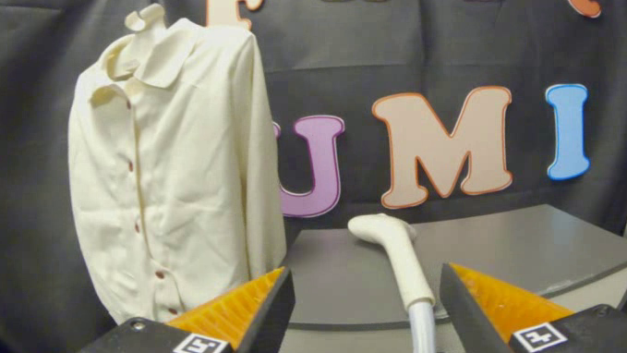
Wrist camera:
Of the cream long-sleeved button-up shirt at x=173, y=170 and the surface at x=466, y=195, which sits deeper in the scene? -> surface at x=466, y=195
